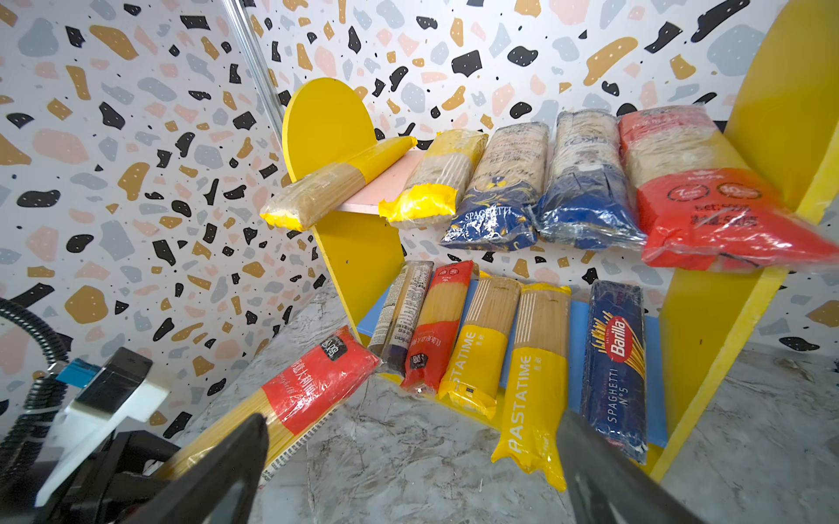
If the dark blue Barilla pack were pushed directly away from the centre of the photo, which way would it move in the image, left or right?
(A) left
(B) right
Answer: B
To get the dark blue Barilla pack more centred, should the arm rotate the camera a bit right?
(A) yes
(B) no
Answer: A
